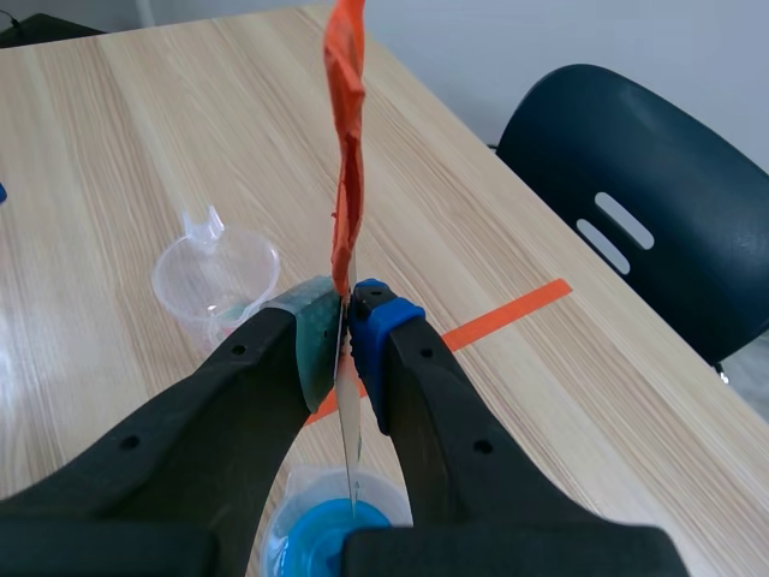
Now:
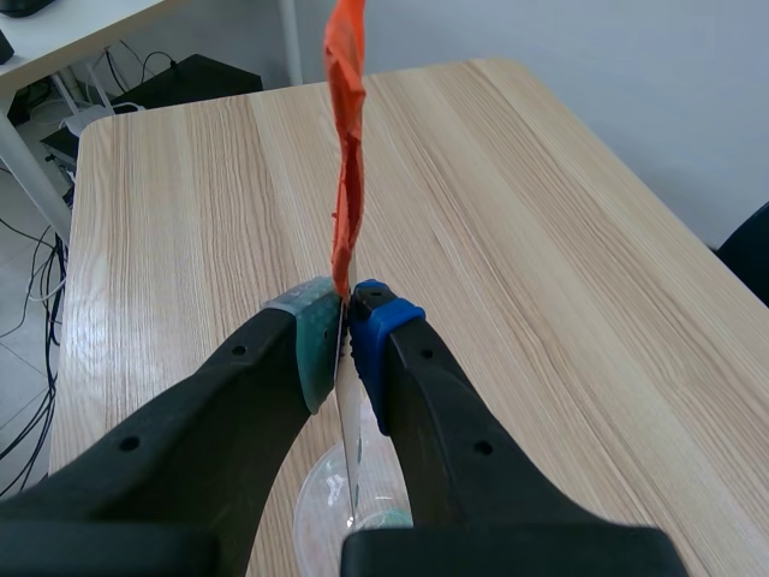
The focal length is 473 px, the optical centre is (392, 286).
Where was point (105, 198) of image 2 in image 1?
out of view
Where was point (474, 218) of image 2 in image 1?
[301, 125]
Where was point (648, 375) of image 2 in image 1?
[424, 215]
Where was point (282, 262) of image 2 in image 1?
[145, 166]
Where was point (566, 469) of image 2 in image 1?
[364, 274]
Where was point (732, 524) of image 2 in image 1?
[470, 291]
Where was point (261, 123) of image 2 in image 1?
[114, 62]
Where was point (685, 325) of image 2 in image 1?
[453, 183]
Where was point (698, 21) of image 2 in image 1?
out of view
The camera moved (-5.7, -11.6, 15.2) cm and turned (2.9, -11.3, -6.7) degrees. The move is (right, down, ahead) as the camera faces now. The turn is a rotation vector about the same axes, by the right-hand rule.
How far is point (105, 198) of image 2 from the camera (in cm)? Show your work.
Match in image 1: out of view, so can't triangulate
Estimated depth ≈ 50.0 cm
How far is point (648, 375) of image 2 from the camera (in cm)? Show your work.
Match in image 1: (424, 215)
Lens distortion: small
Corrected for the turn = (424, 215) rotated by (-2.9, 11.3, 6.7) degrees = (527, 247)
Shift in y = 247 - 375 = -128 px
Pixels from centre = 247 - 286 = -39 px
Depth = (focal length * move down - pixels from centre * move ahead) / shift = (473 * (-11.6) - (-39) * 15.2) / (-128) = (-5486.8 - (-592.8)) / (-128) = -4894 / (-128) = 38.2 cm
